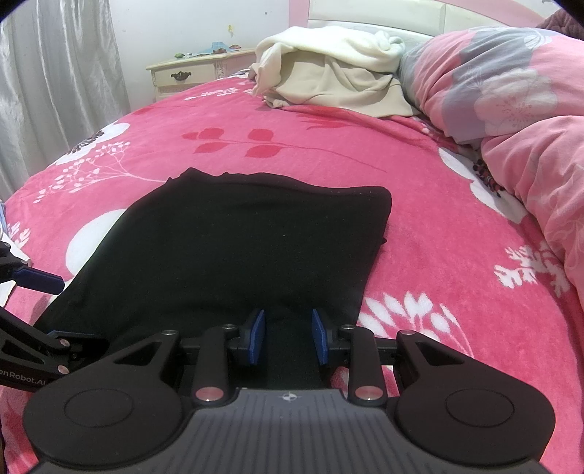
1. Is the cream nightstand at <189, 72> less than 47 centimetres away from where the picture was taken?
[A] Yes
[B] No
B
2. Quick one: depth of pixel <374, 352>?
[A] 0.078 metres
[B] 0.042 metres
A
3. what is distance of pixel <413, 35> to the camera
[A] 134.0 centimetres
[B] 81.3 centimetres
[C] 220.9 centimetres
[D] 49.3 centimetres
B
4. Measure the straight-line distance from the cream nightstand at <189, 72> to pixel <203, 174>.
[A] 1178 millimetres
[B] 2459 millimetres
A
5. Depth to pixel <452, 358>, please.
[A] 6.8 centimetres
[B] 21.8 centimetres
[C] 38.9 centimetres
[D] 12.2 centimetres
A
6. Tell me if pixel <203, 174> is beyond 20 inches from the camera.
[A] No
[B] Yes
A
